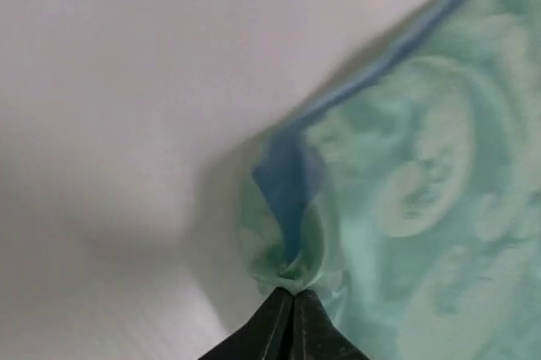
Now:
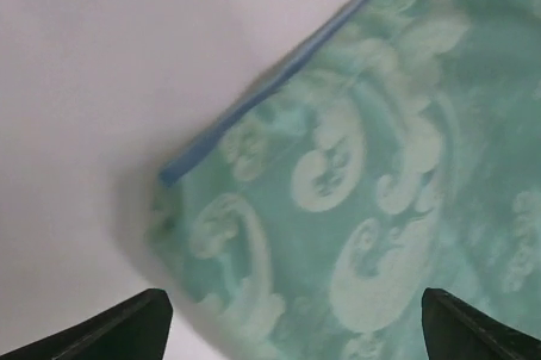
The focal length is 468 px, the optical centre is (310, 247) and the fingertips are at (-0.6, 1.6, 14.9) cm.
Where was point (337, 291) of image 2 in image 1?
[407, 330]
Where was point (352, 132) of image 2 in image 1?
[458, 139]
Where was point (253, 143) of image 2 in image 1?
[338, 150]
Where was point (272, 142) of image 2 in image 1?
[362, 148]
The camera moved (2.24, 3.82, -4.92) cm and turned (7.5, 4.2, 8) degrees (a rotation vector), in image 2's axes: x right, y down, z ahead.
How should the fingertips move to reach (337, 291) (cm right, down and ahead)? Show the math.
Match in image 1: (407, 330)
Lens distortion: small
Without the rotation = (407, 330) rotated by (-7.5, -4.2, -8) degrees = (389, 381)
Disparity in y = 381 - 291 = 90 px
Pixels from centre = 381 - 247 = 134 px
Depth = (focal length · move down - pixels from centre · move ahead) / disparity = (468 · 3.82 - 134 · (-4.92)) / 90 = (1787.76 - (-659.28)) / 90 = 2447.04 / 90 = 27.2 cm
Right of the camera = (x - centre x) · depth / focal length = (337 - 310) · 27.2 / 468 = 1.6 cm
Down from the camera = (y - centre y) · depth / focal length = (291 - 247) · 27.2 / 468 = 2.6 cm
Offset = (right, down, depth) - fingertips = (1.6, 2.6, 27.2) - (-0.6, 1.6, 14.9) = (2.2, 1.0, 12.3) cm
Would the fingertips close on that exact spot? no
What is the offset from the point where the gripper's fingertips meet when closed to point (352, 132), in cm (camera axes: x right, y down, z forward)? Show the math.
Match in image 1: (458, 139)
Lens distortion: small
Without the rotation = (458, 139) rotated by (-7.5, -4.2, -8) degrees = (407, 187)
Disparity in x = 407 - 352 = 55 px
Pixels from centre = 407 - 310 = 97 px
Depth = (focal length · move right - pixels from centre · move ahead) / disparity = (468 · 2.24 - 97 · (-4.92)) / 55 = (1048.32 - (-477.24)) / 55 = 1525.56 / 55 = 27.7 cm
Right of the camera = (x - centre x) · depth / focal length = (352 - 310) · 27.7 / 468 = 2.5 cm
Down from the camera = (y - centre y) · depth / focal length = (132 - 247) · 27.7 / 468 = -6.8 cm
Offset = (right, down, depth) - fingertips = (2.5, -6.8, 27.7) - (-0.6, 1.6, 14.9) = (3.1, -8.4, 12.8) cm
Would the fingertips close on that exact spot? no
